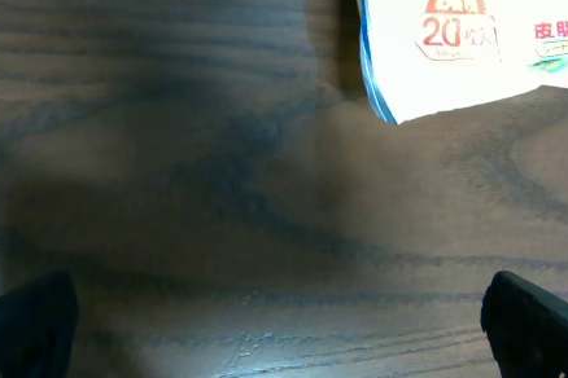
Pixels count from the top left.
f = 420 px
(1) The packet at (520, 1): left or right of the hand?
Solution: Right
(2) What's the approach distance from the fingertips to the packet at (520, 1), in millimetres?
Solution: Roughly 91 mm
